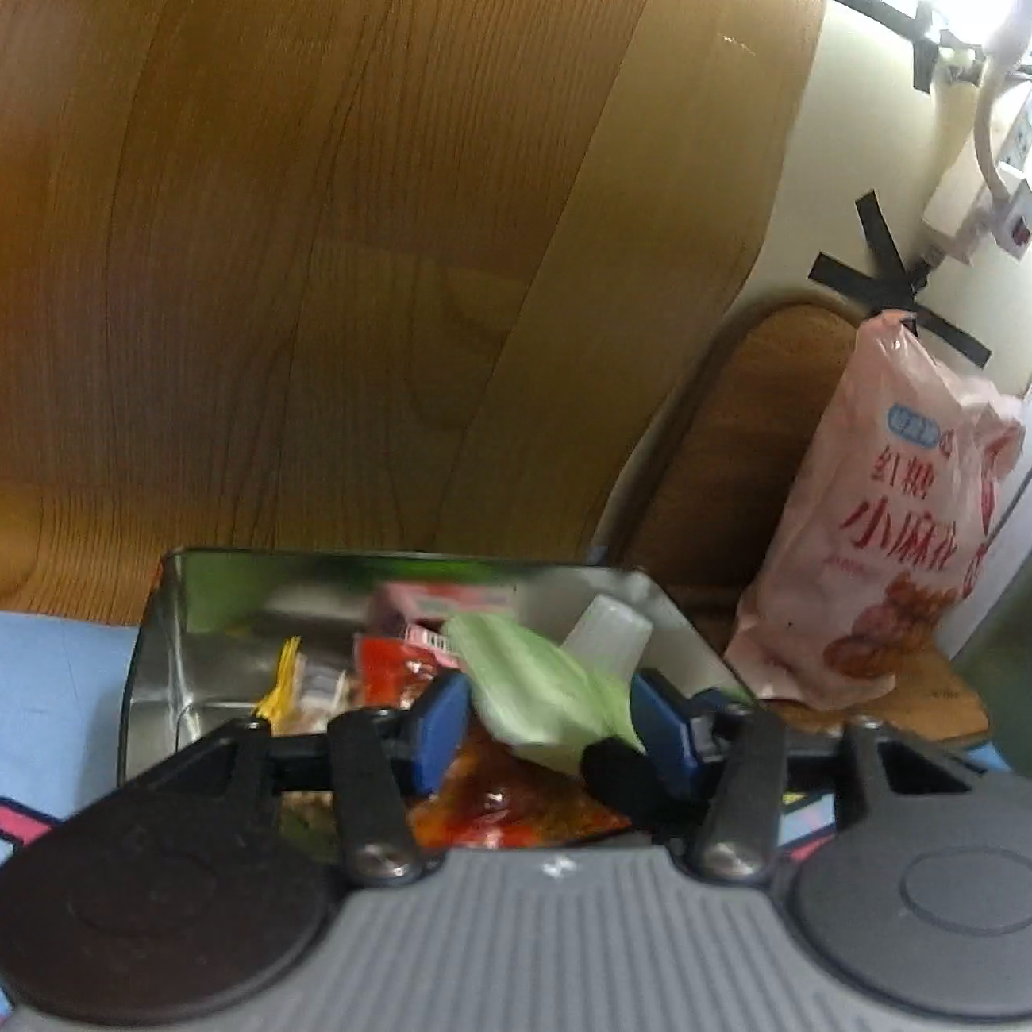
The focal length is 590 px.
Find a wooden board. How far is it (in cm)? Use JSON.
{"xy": [306, 279], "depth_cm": 19.7}
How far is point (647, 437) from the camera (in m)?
0.32
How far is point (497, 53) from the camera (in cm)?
15.6
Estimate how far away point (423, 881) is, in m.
0.06
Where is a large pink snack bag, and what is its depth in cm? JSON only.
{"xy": [885, 541], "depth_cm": 27.8}
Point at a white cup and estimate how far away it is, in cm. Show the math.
Location: (607, 636)
Endpoints: (578, 621), (641, 657)
Size in pixels = sqrt((641 - 578)^2 + (657 - 621)^2) = 73 px
Actual size: about 3.1 cm
Distance from the camera = focal length * actual size / size in pixels = 590 * 3.1 / 73 = 25.1 cm
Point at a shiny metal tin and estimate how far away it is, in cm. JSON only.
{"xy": [163, 636], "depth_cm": 14.4}
